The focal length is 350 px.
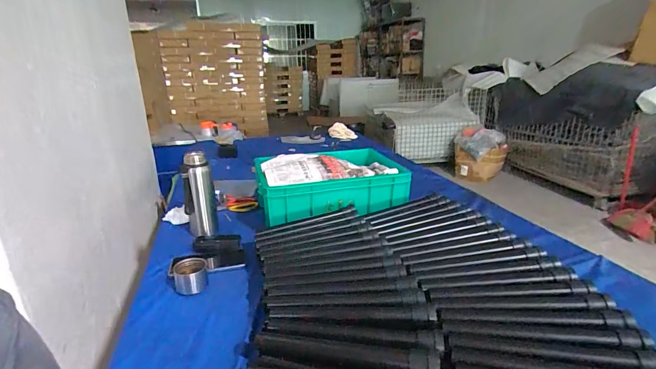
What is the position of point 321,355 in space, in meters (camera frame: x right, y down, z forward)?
(-0.009, 0.226, 0.462)

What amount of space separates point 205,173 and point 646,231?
2.511 m

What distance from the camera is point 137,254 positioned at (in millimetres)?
1494

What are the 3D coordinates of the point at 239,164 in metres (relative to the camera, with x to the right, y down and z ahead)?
(-0.369, -0.083, 1.459)

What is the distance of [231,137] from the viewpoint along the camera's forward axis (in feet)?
6.205

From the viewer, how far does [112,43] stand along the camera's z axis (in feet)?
3.947

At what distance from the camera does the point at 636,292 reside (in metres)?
0.665

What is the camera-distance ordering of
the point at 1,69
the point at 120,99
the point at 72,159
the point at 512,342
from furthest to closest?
the point at 120,99
the point at 72,159
the point at 1,69
the point at 512,342

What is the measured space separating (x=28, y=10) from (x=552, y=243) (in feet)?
4.675

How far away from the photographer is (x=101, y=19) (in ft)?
3.627

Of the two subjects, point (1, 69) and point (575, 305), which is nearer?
point (575, 305)

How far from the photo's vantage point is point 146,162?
4.933 feet

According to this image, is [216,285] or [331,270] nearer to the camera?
[331,270]

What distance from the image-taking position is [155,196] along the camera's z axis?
1.645 meters

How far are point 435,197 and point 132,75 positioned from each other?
1.308 meters

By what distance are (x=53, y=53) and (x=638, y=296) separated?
58.69 inches

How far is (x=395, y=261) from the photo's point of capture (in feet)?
2.099

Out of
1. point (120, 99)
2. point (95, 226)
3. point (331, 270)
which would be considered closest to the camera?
point (331, 270)

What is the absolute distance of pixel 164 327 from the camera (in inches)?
23.99

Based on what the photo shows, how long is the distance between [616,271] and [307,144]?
139.5cm

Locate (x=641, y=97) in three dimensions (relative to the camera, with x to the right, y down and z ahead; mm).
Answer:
(1949, -543, 2176)

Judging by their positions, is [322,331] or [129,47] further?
[129,47]

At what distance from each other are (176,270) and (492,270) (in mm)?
589
